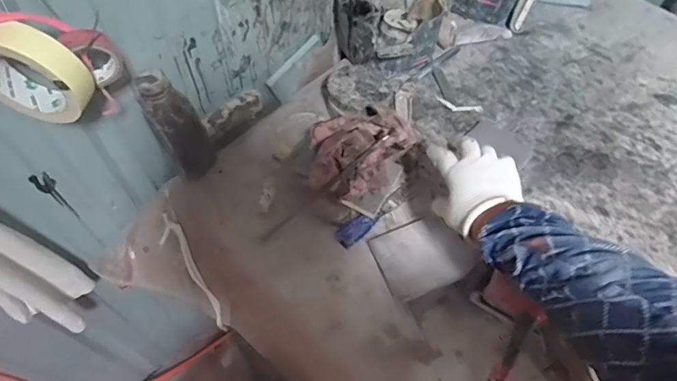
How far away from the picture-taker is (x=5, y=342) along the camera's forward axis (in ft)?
2.41

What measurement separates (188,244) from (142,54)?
0.29 meters

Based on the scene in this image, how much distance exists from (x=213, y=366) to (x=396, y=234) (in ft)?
2.65

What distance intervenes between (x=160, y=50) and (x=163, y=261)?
1.031ft

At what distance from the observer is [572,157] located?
0.74 m

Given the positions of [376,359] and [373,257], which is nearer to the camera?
[376,359]

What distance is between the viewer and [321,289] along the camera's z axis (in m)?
0.62

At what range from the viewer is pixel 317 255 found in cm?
64.5

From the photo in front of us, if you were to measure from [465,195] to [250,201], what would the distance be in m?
0.32

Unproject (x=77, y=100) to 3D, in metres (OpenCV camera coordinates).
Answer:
(-0.249, -0.086, 0.435)

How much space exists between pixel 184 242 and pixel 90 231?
0.478 ft

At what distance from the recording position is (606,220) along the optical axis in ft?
2.23

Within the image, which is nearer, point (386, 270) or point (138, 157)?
point (386, 270)

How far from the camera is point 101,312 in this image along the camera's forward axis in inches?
34.41

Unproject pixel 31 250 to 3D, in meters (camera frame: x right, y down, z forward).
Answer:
(-0.398, 0.077, 0.589)

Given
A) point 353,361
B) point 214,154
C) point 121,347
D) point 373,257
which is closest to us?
point 353,361

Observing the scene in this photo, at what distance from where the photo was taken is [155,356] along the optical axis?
1.14m

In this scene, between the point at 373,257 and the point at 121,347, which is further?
the point at 121,347

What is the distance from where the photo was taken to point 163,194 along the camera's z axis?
2.324ft

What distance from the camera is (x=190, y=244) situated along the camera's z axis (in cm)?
71.8

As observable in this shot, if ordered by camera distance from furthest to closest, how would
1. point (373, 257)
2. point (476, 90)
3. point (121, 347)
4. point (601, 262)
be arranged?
1. point (121, 347)
2. point (476, 90)
3. point (373, 257)
4. point (601, 262)

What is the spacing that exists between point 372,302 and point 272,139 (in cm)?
30.9

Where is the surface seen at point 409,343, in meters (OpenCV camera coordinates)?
(0.092, 0.197, 0.585)
